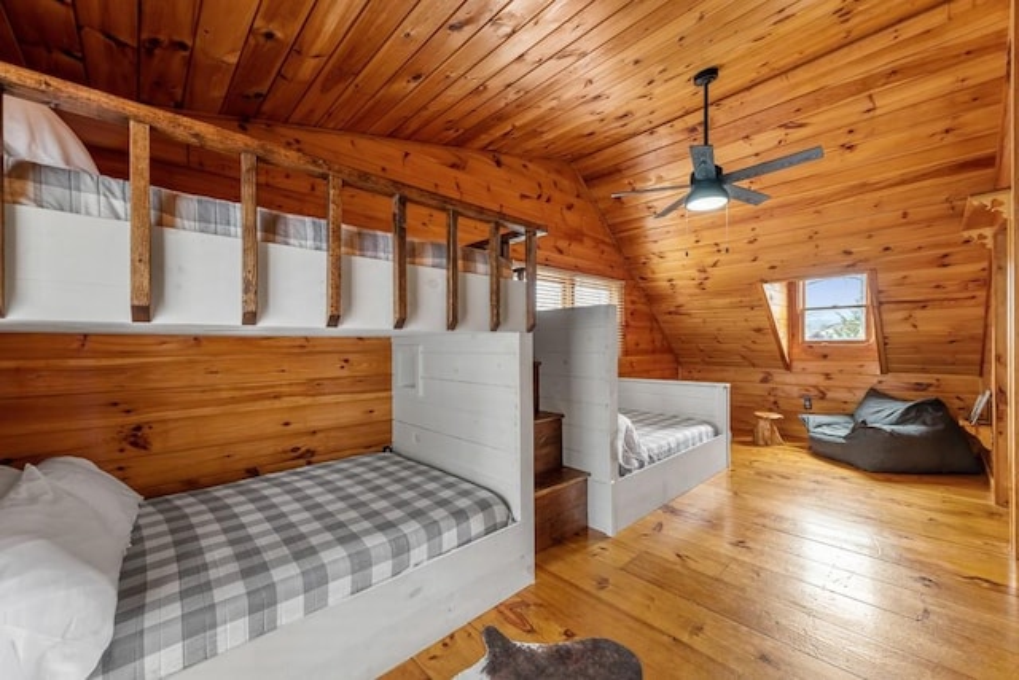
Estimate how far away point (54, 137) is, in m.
1.048
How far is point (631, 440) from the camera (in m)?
2.582
